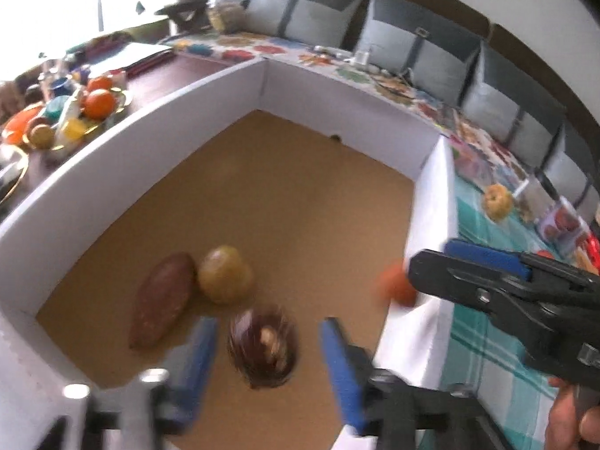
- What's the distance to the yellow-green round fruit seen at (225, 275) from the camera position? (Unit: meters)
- 0.204 m
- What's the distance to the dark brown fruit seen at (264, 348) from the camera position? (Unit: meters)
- 0.108 m
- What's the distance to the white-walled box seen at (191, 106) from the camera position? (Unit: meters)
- 0.272 m
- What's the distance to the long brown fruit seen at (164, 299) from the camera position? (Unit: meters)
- 0.199 m
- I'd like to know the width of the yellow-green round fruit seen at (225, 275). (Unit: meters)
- 0.041 m
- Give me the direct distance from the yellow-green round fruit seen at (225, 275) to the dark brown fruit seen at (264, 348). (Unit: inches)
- 4.1 in
